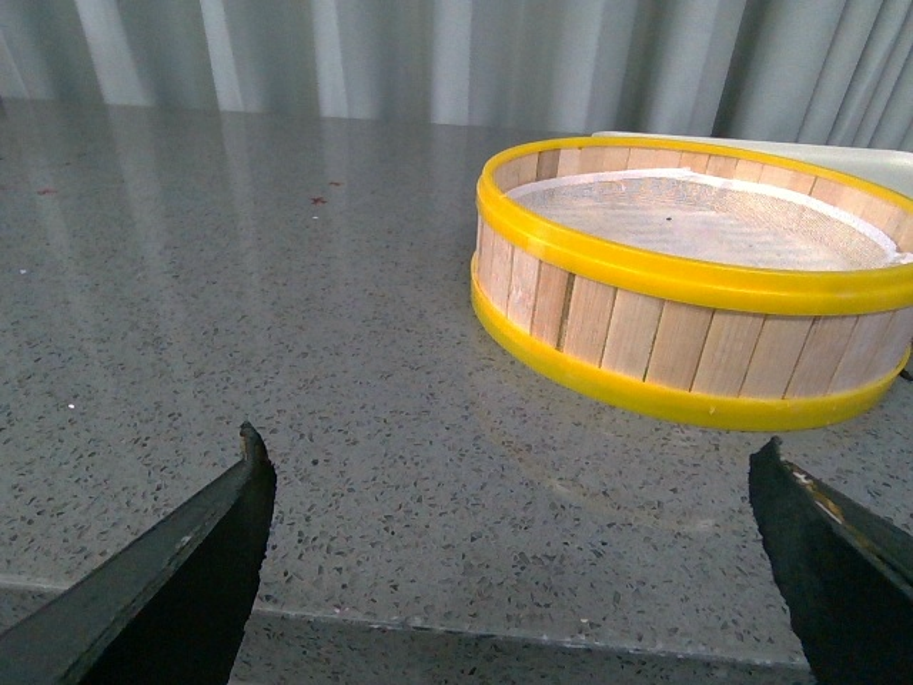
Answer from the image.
- how far is the steamer basket seen at (676, 338) in front of gripper along the direction its pointing
Measure in millimetres.
- 106 mm.
- Is the steamer basket seen at (676, 338) to the gripper's left or to its right?
- Right.
